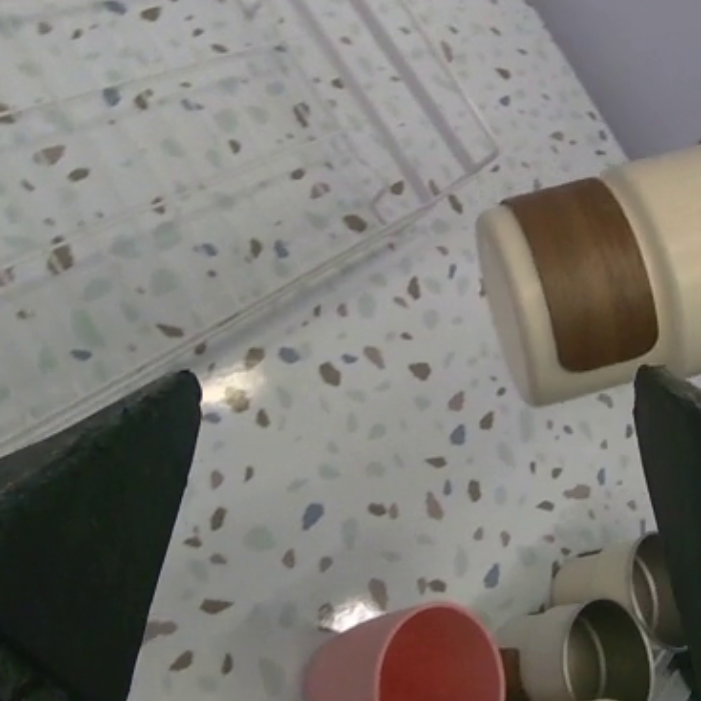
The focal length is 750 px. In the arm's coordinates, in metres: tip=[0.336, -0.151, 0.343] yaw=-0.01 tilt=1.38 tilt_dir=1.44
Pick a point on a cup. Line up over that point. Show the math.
Cup: at (428, 654)
Where the gripper would land: (97, 556)
Gap right in the image ≈ 0.172 m
Gap up in the image ≈ -0.045 m
Image right, in the arm's axes = (cos(yaw), sin(yaw)) = (cos(-0.01), sin(-0.01)) = (1.000, -0.010)
Image up, in the arm's axes = (-sin(yaw), cos(yaw)) = (0.010, 1.000)
Move = gap right × image right + gap up × image up = 0.172 × (1.000, -0.010) + (-0.045) × (0.010, 1.000) = (0.172, -0.047) m
Goal = tip + move = (0.336, -0.151) + (0.172, -0.047) = (0.508, -0.198) m
Distance to move = √(0.172² + (-0.047)²) = 0.178 m
Lined up already (within 0.02 m)? 0.178 ≥ 0.02, so no
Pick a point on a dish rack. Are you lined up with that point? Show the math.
Dish rack: at (127, 125)
Where the gripper would land: (97, 556)
Gap right in the image ≈ -0.041 m, ignoring height (the point only appears right of the landing spot because of the viewpoint)
Gap up in the image ≈ 0.277 m
Image right, in the arm's axes = (cos(yaw), sin(yaw)) = (cos(-0.01), sin(-0.01)) = (1.000, -0.010)
Image up, in the arm's axes = (-sin(yaw), cos(yaw)) = (0.010, 1.000)
Move = gap right × image right + gap up × image up = -0.041 × (1.000, -0.010) + 0.277 × (0.010, 1.000) = (-0.038, 0.277) m
Goal = tip + move = (0.336, -0.151) + (-0.038, 0.277) = (0.298, 0.126) m
Distance to move = √((-0.038)² + 0.277²) = 0.280 m
Lined up (within 0.02 m)? 0.280 ≥ 0.02, so no
